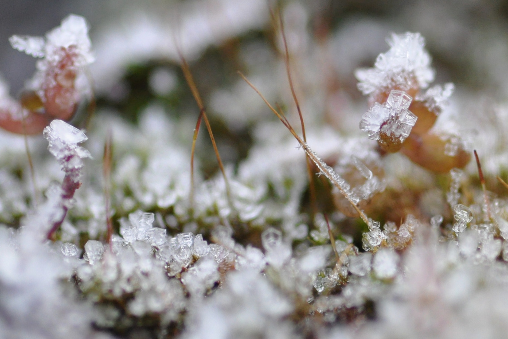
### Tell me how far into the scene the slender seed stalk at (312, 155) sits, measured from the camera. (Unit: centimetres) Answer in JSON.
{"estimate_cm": 3.4}

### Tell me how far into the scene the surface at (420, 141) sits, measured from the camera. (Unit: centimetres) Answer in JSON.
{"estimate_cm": 3.4}

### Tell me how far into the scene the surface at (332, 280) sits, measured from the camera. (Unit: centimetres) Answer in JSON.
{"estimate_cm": 3.2}

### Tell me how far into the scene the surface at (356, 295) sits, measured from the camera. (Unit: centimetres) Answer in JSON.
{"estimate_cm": 3.0}

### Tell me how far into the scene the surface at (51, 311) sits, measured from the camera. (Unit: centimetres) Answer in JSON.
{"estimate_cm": 2.6}

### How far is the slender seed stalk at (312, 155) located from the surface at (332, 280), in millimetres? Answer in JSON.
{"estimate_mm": 7}

